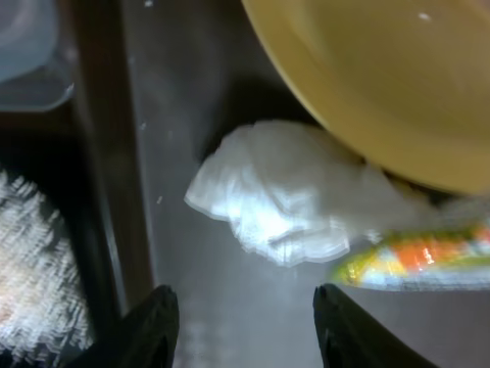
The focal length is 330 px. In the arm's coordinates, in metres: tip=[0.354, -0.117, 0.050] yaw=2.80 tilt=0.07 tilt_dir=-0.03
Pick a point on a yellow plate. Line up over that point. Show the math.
Yellow plate: pixel (420, 78)
Where the gripper would land: (245, 240)
Offset right in the picture ≈ 0.053 m
Offset up in the picture ≈ 0.056 m
Picture right, in the arm's axes = (cos(yaw), sin(yaw)) = (cos(2.80), sin(2.80)) = (-0.942, 0.335)
Picture up, in the arm's axes = (-sin(yaw), cos(yaw)) = (-0.335, -0.942)
Move = offset right * picture right + offset up * picture up = 0.053 * (-0.942, 0.335) + 0.056 * (-0.335, -0.942) = (-0.069, -0.035) m
New position = tip + move = (0.354, -0.117) + (-0.069, -0.035) = (0.285, -0.152) m
Distance to move = sqrt((-0.069)^2 + (-0.035)^2) = 0.077 m
Lined up to begin with (within 0.02 m)? 0.077 >= 0.02, so no
